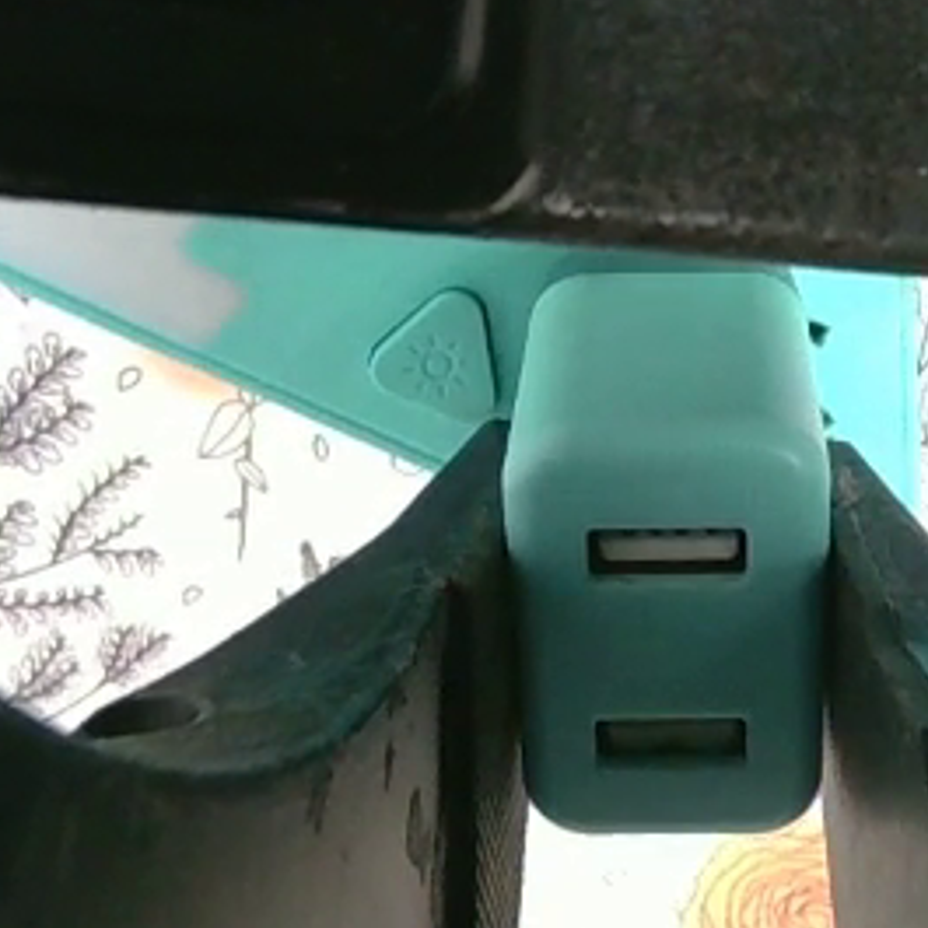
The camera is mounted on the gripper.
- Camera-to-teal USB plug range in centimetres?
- It's 10.6 centimeters away.
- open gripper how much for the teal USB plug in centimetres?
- Maybe 2.5 centimeters.
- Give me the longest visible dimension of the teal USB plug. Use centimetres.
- Best guess, 4.9 centimeters.
